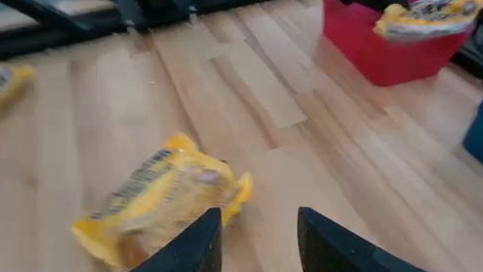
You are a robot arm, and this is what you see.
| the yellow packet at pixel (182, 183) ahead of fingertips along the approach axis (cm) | 16 |
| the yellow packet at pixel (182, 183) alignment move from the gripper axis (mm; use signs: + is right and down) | (-56, 58) |
